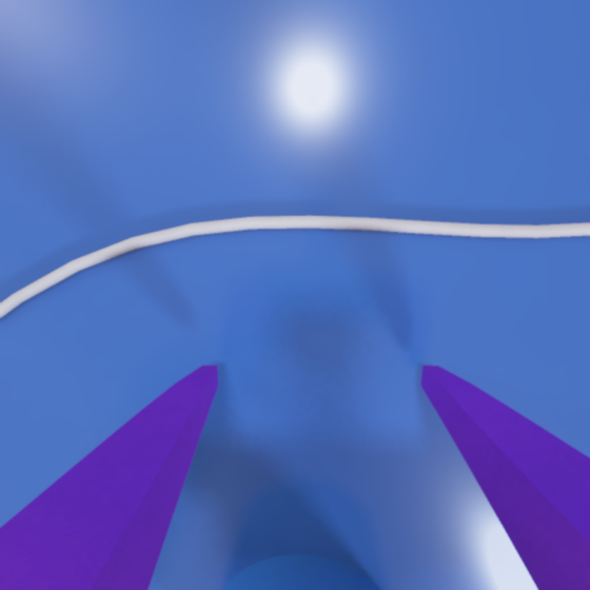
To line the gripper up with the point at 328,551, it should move 0.6 cm right and 9.8 cm down.
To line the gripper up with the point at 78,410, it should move 10.6 cm left and 2.6 cm down.
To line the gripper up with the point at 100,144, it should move 8.0 cm left and 8.3 cm up.
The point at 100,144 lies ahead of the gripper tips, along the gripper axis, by 1.6 cm.
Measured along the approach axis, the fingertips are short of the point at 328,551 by 0.7 cm.
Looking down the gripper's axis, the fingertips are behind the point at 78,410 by 1.5 cm.
